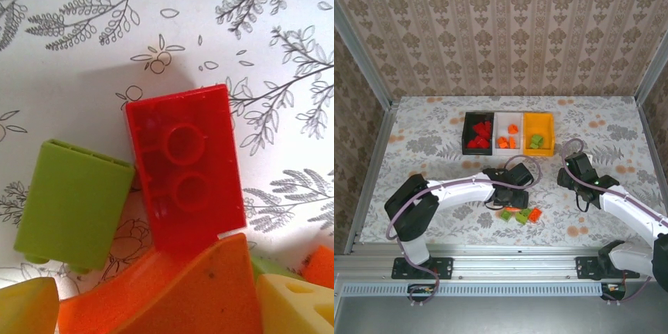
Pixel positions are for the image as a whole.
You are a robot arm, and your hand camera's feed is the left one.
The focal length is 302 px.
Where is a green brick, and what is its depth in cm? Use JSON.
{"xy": [74, 205], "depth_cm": 10.0}
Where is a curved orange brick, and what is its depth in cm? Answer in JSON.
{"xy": [163, 318], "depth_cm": 8.4}
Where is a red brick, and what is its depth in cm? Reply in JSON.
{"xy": [186, 175], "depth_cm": 10.0}
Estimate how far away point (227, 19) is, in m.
0.110
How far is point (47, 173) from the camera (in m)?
0.096
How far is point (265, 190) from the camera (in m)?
0.126
